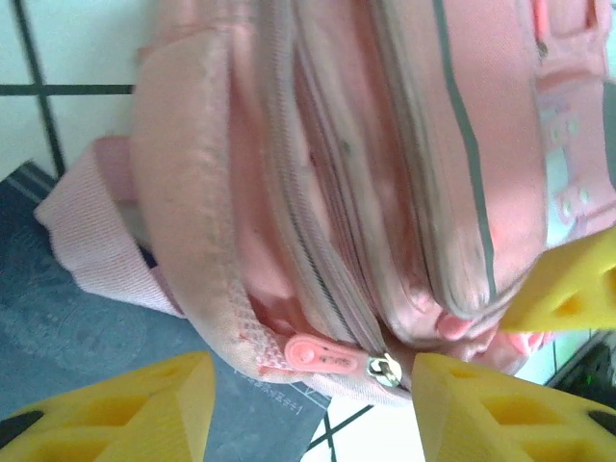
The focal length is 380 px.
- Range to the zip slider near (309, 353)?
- Somewhere near 140 millimetres.
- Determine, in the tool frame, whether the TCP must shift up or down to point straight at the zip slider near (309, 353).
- Move down.
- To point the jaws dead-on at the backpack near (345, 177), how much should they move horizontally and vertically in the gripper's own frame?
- It's 14 millimetres right and 22 millimetres up in the gripper's frame.
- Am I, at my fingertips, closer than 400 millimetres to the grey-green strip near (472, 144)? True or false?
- True
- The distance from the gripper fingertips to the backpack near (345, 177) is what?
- Distance is 90 millimetres.
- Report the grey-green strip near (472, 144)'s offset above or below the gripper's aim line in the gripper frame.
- Go 25 millimetres up.
